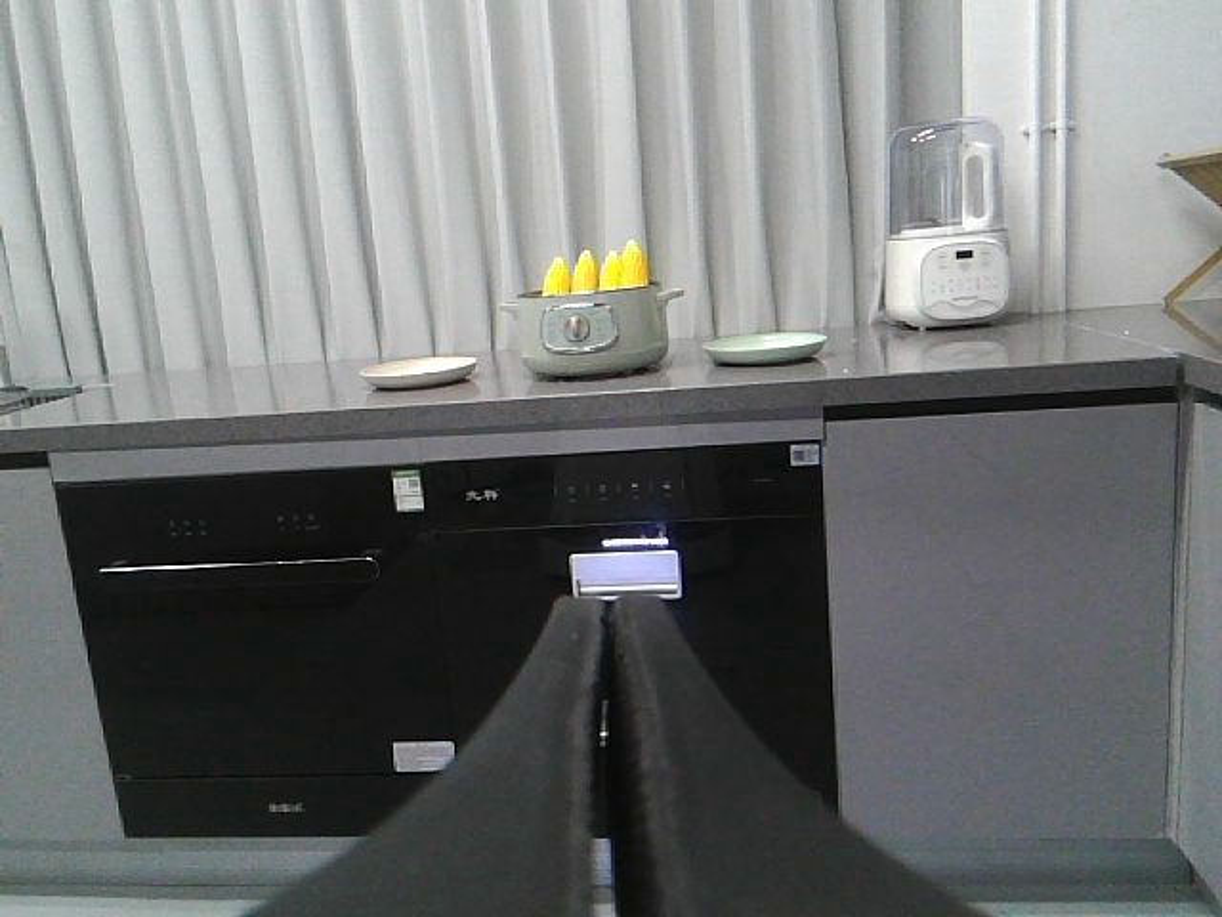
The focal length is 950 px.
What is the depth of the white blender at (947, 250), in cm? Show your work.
True size ≈ 36.0 cm
Endpoints: (947, 121), (947, 325)
Size in the image = 325 − 121 = 204 px
Depth = focal length × true size ÷ size in the image = 950 × 36.0 ÷ 204 = 167.6 cm
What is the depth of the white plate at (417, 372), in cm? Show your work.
True size ≈ 17.4 cm
Endpoints: (365, 378), (474, 367)
Size in the image = √((474 − 365)² + (378 − 367)²) = 110 px
Depth = focal length × true size ÷ size in the image = 950 × 17.4 ÷ 110 = 150.3 cm
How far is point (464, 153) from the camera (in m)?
1.954
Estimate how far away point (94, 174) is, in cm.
204.0
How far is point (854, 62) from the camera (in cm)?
182.7
